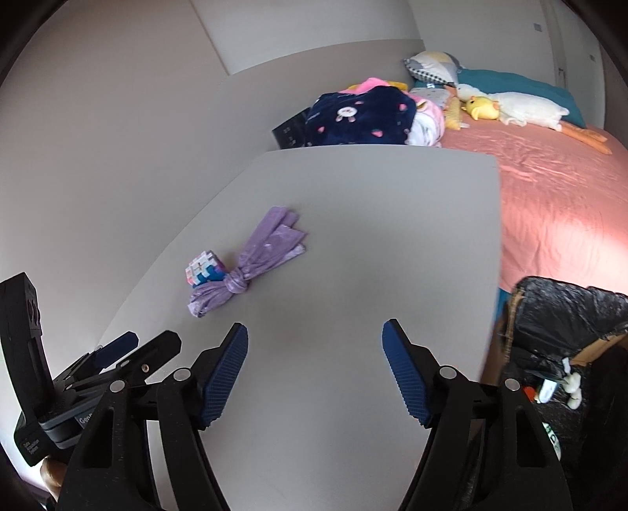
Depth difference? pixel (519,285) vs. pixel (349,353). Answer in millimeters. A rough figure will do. About 49 millimeters.
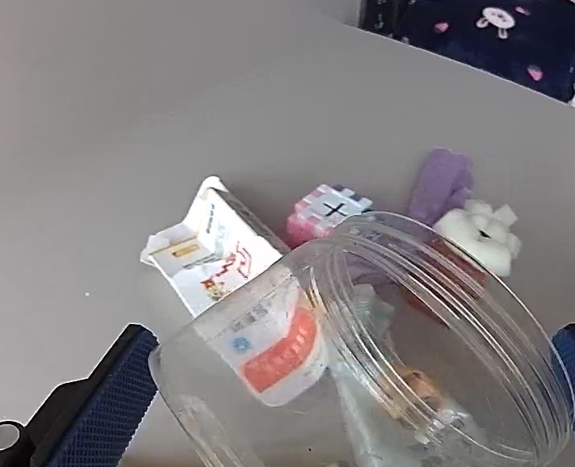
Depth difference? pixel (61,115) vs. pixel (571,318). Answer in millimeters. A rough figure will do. About 94 millimeters.
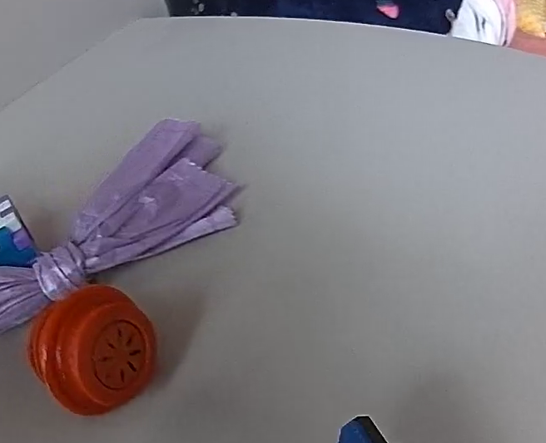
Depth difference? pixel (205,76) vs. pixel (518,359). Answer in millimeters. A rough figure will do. About 202 millimeters.
